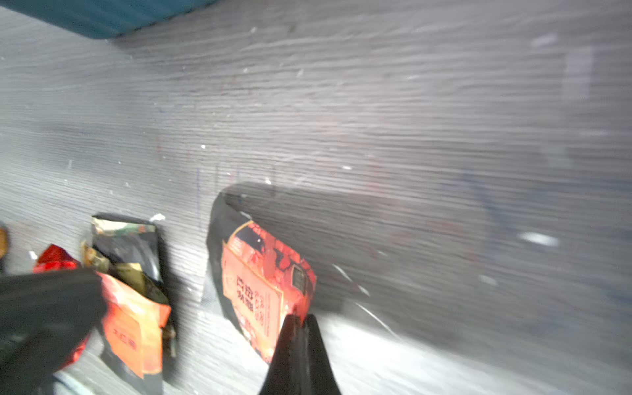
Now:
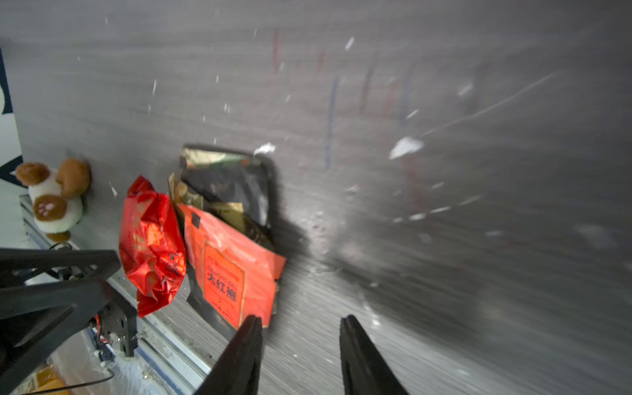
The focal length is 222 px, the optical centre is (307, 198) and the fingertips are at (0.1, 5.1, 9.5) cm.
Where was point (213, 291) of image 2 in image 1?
[118, 344]
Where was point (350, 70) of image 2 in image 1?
[206, 163]
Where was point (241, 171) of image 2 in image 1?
[136, 237]
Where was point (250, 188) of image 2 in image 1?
[144, 251]
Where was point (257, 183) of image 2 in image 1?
[149, 247]
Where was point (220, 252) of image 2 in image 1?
[120, 308]
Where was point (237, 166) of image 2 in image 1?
[135, 233]
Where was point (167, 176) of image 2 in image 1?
[80, 241]
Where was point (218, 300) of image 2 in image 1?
[123, 351]
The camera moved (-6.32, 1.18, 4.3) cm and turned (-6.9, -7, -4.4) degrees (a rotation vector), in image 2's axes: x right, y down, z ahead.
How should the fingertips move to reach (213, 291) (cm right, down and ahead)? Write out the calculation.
Match in image 1: (118, 344)
Lens distortion: small
Corrected for the turn = (118, 344) rotated by (6.9, 7, 4.4) degrees = (162, 286)
Parallax in x = 162 - 213 = -51 px
Pixels from centre = 162 - 307 = -145 px
Depth = (focal length * move right - pixels from centre * move ahead) / parallax = (222 * (-6.32) - (-145) * 4.3) / (-51) = (-1403.04 - (-623.5)) / (-51) = -779.54 / (-51) = 15.3 cm
Right of the camera ~ -6.5 cm
Down from the camera ~ 5.9 cm
From the fingertips = (right, down, depth) - fingertips = (-6.5, 5.9, 15.3) - (0.1, 5.1, 9.5) = (-6.6, 0.8, 5.8) cm
Between the fingers? no
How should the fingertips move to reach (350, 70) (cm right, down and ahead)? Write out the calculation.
Match in image 1: (206, 163)
Lens distortion: small
Corrected for the turn = (206, 163) rotated by (6.9, 7, 4.4) degrees = (239, 131)
Parallax in x = 239 - 350 = -111 px
Pixels from centre = 239 - 307 = -68 px
Depth = (focal length * move right - pixels from centre * move ahead) / parallax = (222 * (-6.32) - (-68) * 4.3) / (-111) = (-1403.04 - (-292.4)) / (-111) = -1110.64 / (-111) = 10.0 cm
Right of the camera ~ 2.0 cm
Down from the camera ~ -5.4 cm
From the fingertips = (right, down, depth) - fingertips = (2.0, -5.4, 10.0) - (0.1, 5.1, 9.5) = (1.9, -10.5, 0.5) cm
Between the fingers? no
